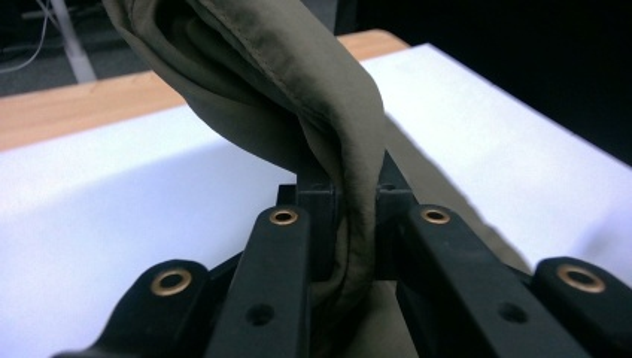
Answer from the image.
In camera coordinates, the point at <443, 237> has a depth of 7.0 cm.
Measured in 3D, the distance from the point at <242, 154> to the point at <561, 32> is 89.8 cm.
The distance from the camera to the point at <540, 41> minus the distance to the point at <504, 230> comes out to 53.3 cm.
Depth-wise, of the point at <242, 154> and the point at <264, 90>, the nearer is the point at <264, 90>.
The depth of the point at <561, 32> is 78.9 cm.
From the viewpoint of this photo, the point at <535, 281> is 6.3 cm away.
